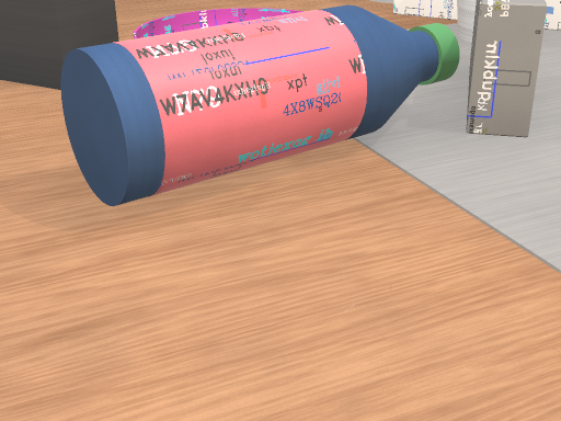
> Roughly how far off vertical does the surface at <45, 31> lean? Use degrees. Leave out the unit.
0
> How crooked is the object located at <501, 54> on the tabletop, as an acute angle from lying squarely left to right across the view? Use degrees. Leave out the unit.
76
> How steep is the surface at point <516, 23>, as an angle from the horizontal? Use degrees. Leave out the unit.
90
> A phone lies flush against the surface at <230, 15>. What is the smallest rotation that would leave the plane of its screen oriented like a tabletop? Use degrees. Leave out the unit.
84
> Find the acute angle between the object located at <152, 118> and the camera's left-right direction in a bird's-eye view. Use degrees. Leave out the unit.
36
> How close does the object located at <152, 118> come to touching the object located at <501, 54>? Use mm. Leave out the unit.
7
